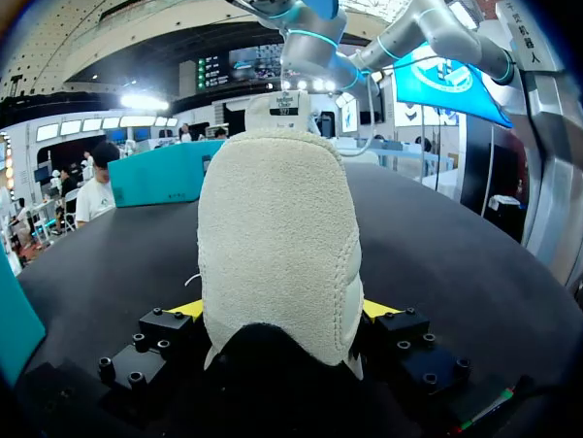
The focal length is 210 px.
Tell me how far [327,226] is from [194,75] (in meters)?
7.22

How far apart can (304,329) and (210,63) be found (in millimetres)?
7056

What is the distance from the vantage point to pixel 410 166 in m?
3.46

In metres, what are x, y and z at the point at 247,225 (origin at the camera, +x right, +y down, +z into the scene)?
(-0.014, 0.002, 0.065)

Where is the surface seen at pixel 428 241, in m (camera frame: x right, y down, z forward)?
(0.186, 0.030, 0.233)

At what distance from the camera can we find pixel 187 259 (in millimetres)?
215

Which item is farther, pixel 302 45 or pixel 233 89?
pixel 233 89

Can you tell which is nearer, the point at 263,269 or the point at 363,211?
the point at 263,269

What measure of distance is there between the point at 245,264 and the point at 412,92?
5.116ft

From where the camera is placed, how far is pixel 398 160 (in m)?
3.93

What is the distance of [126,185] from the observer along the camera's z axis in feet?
1.38

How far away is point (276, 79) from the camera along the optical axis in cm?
495.3

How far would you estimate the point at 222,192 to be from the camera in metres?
0.07

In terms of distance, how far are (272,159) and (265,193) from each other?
0.039 feet

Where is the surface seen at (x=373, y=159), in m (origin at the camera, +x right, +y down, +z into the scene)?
(0.727, -0.520, 1.654)

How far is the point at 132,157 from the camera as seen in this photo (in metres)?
0.39

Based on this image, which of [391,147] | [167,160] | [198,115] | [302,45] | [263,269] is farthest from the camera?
[198,115]

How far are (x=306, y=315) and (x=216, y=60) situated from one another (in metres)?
6.99

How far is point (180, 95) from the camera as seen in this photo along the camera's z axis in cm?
501.5

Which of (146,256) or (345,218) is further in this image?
(146,256)

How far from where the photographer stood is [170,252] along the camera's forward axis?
0.23 meters

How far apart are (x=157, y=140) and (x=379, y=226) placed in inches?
248.05

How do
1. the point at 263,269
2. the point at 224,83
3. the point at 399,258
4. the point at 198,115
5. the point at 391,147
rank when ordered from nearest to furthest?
1. the point at 263,269
2. the point at 399,258
3. the point at 391,147
4. the point at 224,83
5. the point at 198,115
